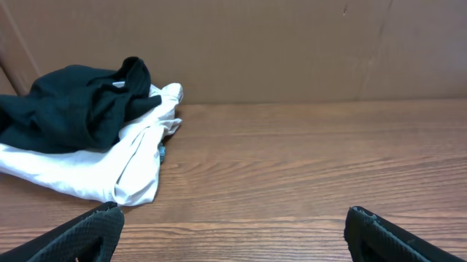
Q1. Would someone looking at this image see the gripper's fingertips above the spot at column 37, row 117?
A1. No.

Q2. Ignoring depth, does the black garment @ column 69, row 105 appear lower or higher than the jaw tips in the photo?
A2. In the photo, the black garment @ column 69, row 105 appears higher than the jaw tips.

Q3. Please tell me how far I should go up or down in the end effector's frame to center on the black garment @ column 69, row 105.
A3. Shift 3cm down.

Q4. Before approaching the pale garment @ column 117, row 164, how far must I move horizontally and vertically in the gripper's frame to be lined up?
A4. Go 16cm left and 11cm down.

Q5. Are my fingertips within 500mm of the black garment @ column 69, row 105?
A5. Yes.

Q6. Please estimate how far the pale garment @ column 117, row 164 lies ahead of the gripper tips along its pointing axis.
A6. 21cm in the pointing direction.

